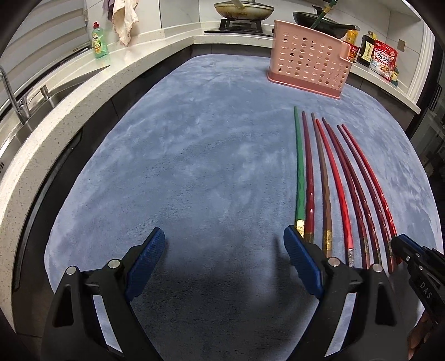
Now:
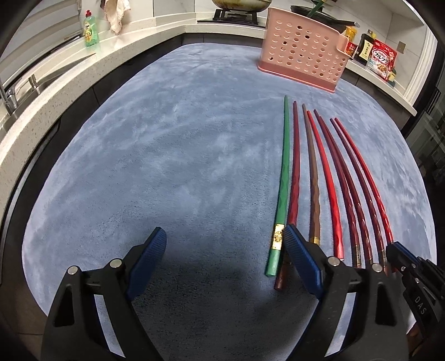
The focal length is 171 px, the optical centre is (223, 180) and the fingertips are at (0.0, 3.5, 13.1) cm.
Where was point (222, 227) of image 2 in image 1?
[250, 224]
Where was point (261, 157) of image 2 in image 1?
[278, 163]
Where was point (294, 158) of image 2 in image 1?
[307, 163]
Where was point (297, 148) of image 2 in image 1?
[309, 154]
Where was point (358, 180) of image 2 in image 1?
[363, 179]
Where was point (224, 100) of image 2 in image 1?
[241, 112]
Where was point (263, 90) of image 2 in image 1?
[275, 101]
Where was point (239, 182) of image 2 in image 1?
[261, 185]
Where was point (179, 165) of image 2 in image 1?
[209, 171]
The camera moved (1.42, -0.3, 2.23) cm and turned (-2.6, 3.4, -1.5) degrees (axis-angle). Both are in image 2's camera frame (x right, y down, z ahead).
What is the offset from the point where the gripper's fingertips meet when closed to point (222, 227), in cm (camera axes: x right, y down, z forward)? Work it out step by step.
Same point in image 1: (250, 224)
Lens distortion: too large to triangulate
Depth by eye: about 12.0 cm
Right of the camera: about 0.0 cm
Down from the camera: about 3.5 cm
From the fingertips = (right, down, depth) - fingertips = (0.0, 3.5, 12.0) - (0.0, 3.5, 13.1) = (0.0, 0.0, -1.1) cm
Is that point where the fingertips would close? yes
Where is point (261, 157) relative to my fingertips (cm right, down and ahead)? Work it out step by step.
Same point in image 1: (278, 163)
Lens distortion: small
Corrected for the turn = (278, 163) rotated by (2.6, -3.4, 1.5) degrees = (268, 157)
Disparity in x = 268 - 261 = 7 px, too small to triangulate
Depth by eye: about 15.7 cm
Right of the camera = (x - centre x) * depth / focal length = (261 - 223) * 15.7 / 171 = 3.5 cm
Down from the camera = (y - centre y) * depth / focal length = (157 - 180) * 15.7 / 171 = -2.1 cm
From the fingertips = (right, down, depth) - fingertips = (3.5, -2.1, 15.7) - (0.0, 3.5, 13.1) = (3.5, -5.6, 2.6) cm
Is that point where the fingertips would close? no
